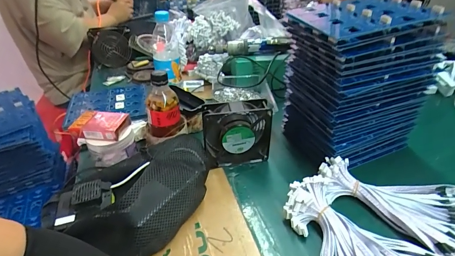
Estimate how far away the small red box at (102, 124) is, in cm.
51.2
